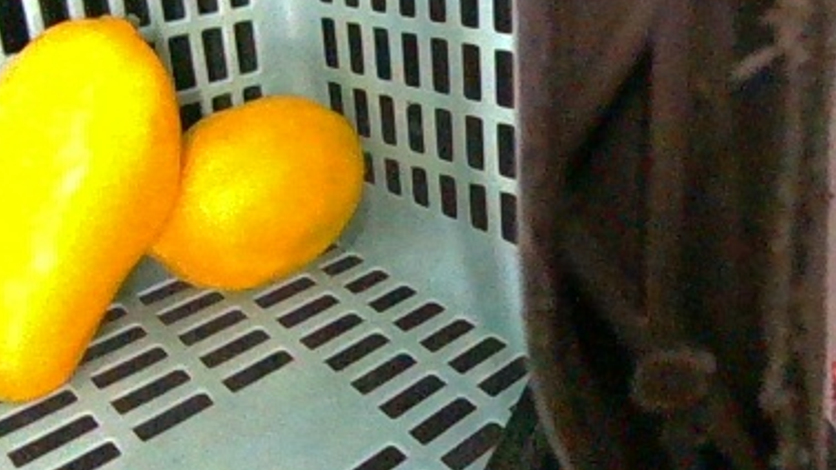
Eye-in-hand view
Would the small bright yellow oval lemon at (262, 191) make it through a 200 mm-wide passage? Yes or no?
yes

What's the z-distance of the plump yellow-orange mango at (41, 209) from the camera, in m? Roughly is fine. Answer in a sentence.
The depth of the plump yellow-orange mango at (41, 209) is 0.27 m.

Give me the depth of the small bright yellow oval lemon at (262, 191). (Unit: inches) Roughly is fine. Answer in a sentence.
The small bright yellow oval lemon at (262, 191) has a depth from the camera of 12 in.

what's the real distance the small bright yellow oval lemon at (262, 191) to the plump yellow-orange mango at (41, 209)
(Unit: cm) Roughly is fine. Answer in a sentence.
The 3D distance between the small bright yellow oval lemon at (262, 191) and the plump yellow-orange mango at (41, 209) comes to 7 cm.

